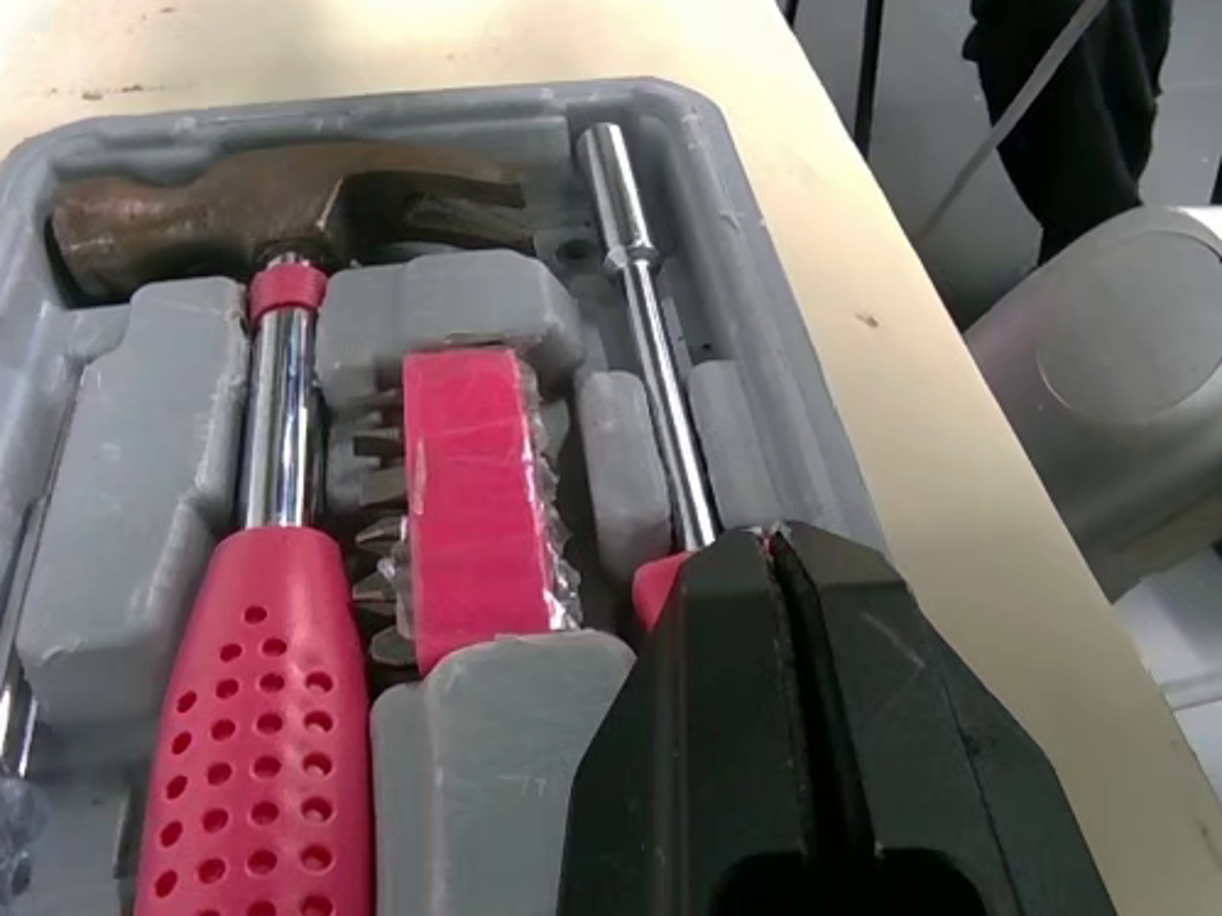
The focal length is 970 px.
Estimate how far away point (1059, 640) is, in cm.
12.0
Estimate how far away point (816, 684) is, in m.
0.072
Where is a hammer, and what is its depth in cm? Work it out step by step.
Pixel: (331, 199)
Edge pixels: (51, 240), (520, 184)
Span in the image = √((520 - 51)² + (240 - 184)²) = 472 px
Actual span ≈ 7.0 cm
Depth = focal length · actual span / span in the image = 970 · 7.0 / 472 = 14.4 cm
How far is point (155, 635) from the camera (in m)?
0.105
